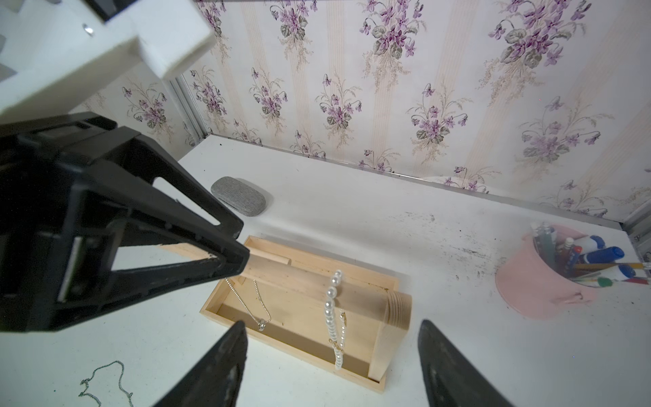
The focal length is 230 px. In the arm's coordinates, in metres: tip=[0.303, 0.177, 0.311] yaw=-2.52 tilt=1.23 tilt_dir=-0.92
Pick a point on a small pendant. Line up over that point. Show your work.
Small pendant: pixel (261, 325)
Where the gripper would land: (344, 405)
Offset right in the image ≈ -0.136 m
Offset up in the image ≈ 0.097 m
Image right, in the arm's axes = (cos(yaw), sin(yaw)) = (cos(-2.52), sin(-2.52)) = (-0.813, -0.582)
Image up, in the arm's axes = (-sin(yaw), cos(yaw)) = (0.582, -0.813)
Move = offset right * image right + offset up * image up = -0.136 * (-0.813, -0.582) + 0.097 * (0.582, -0.813) = (0.167, 0.000) m
Target = tip + move = (0.303, 0.177) + (0.167, 0.000) = (0.470, 0.177) m
Distance to move = sqrt(0.167^2 + 0.000^2) = 0.167 m
Lined up before the move (within 0.02 m)? 0.167 >= 0.02, so no
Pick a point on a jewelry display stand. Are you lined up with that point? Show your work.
Jewelry display stand: pixel (292, 347)
Where the gripper would land: (344, 405)
Offset right in the image ≈ -0.072 m
Offset up in the image ≈ 0.059 m
Image right, in the arm's axes = (cos(yaw), sin(yaw)) = (cos(-2.52), sin(-2.52)) = (-0.813, -0.582)
Image up, in the arm's axes = (-sin(yaw), cos(yaw)) = (0.582, -0.813)
Move = offset right * image right + offset up * image up = -0.072 * (-0.813, -0.582) + 0.059 * (0.582, -0.813) = (0.093, -0.006) m
Target = tip + move = (0.303, 0.177) + (0.093, -0.006) = (0.396, 0.171) m
Distance to move = sqrt(0.093^2 + (-0.006)^2) = 0.093 m
Lined up (within 0.02 m)? 0.093 >= 0.02, so no
